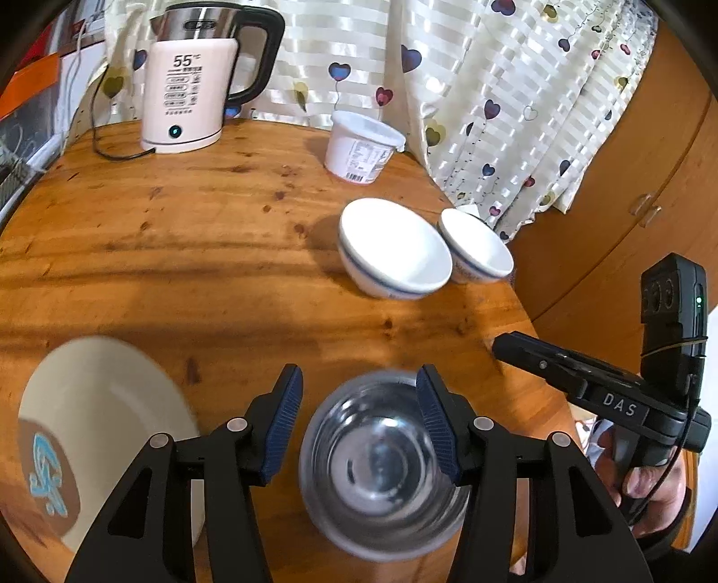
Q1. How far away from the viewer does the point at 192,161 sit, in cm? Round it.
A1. Around 30 cm.

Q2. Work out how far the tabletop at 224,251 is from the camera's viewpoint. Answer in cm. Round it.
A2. Roughly 24 cm from the viewpoint.

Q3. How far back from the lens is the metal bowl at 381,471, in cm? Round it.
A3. 17 cm from the camera.

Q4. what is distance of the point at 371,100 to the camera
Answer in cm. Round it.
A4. It's 51 cm away.

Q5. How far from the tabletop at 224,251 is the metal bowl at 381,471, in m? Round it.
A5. Estimated: 0.23 m.

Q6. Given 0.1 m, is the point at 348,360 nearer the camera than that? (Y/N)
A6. N

